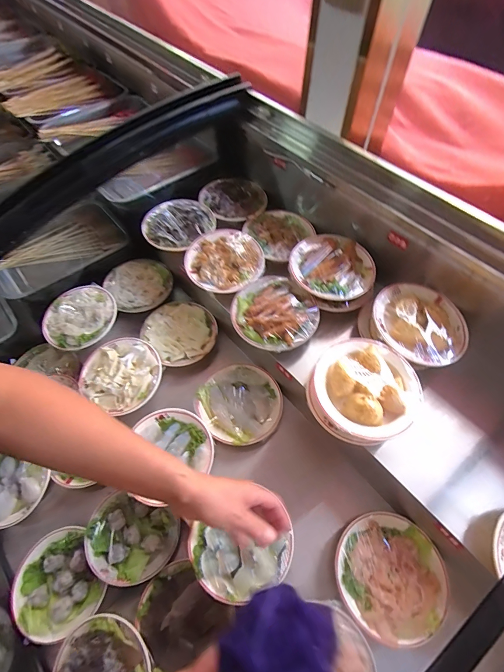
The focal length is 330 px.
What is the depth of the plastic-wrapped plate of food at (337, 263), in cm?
60.7
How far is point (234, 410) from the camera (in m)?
0.599
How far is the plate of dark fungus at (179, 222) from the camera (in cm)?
70.7
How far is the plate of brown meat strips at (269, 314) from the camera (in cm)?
58.4
